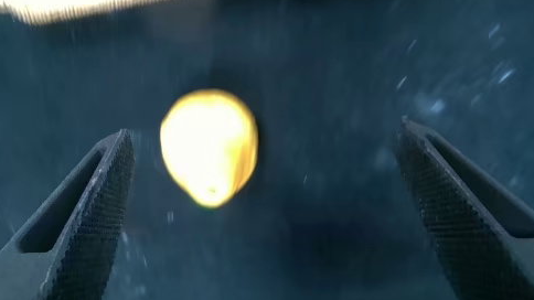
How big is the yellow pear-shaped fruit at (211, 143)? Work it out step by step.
Physical size ≈ 7.0 cm
Endpoints: (173, 105), (248, 180)
Size in the image = sqrt((248 - 173)^2 + (180 - 105)^2) = 106 px
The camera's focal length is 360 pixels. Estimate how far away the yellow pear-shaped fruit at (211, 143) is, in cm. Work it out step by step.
Distance from the camera = focal length * physical size / size in the image = 360 * 7.0 / 106 = 23.8 cm
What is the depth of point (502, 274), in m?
0.072
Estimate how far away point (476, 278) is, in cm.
8.1
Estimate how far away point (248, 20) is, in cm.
26.1
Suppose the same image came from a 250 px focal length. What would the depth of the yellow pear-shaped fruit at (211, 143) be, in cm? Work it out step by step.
Distance from the camera = focal length * physical size / size in the image = 250 * 7.0 / 106 = 16.5 cm
